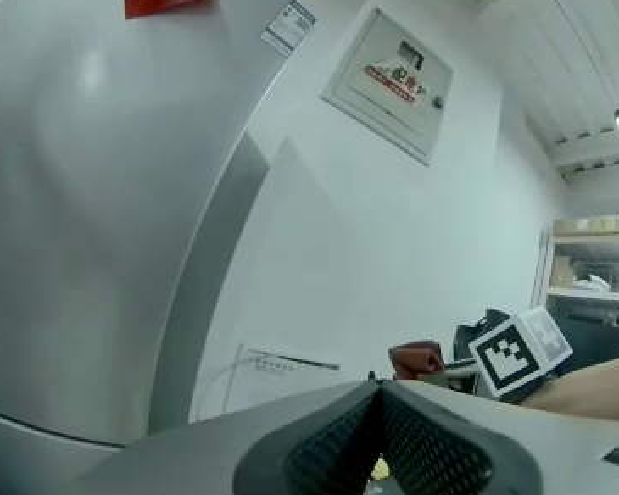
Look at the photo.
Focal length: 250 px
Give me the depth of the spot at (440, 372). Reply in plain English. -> The z-distance from the camera to the spot at (440, 372) is 27.9 centimetres.
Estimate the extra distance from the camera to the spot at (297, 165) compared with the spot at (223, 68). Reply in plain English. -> The spot at (297, 165) is more remote from the camera than the spot at (223, 68) by 37.6 centimetres.
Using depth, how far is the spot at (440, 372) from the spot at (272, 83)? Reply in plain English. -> Going straight from the spot at (440, 372) to the spot at (272, 83) covers 51.6 centimetres.
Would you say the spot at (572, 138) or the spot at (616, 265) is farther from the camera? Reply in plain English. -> Between the spot at (616, 265) and the spot at (572, 138), the one that lies farther from the camera is the spot at (572, 138).
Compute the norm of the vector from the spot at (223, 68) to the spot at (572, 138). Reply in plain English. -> The spot at (572, 138) lies at a distance from the spot at (223, 68) of about 276.2 centimetres.
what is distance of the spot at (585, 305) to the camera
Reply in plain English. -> Relative to the camera, the spot at (585, 305) sits at a depth of 130.0 centimetres.
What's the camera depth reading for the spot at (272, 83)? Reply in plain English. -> Looking through the camera, the spot at (272, 83) is about 40.7 centimetres away.
